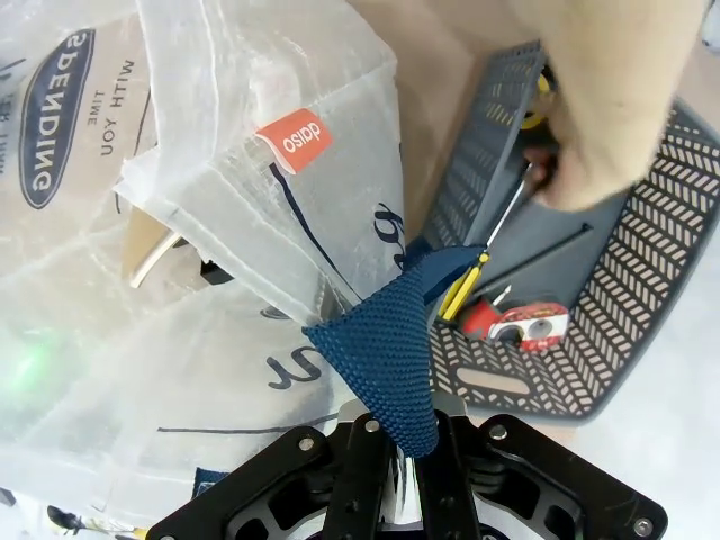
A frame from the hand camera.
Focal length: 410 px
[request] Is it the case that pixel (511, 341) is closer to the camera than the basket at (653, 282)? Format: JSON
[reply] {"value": false}
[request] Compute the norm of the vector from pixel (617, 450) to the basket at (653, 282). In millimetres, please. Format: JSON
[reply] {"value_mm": 333}
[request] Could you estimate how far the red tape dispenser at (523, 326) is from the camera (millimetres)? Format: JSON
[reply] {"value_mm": 409}
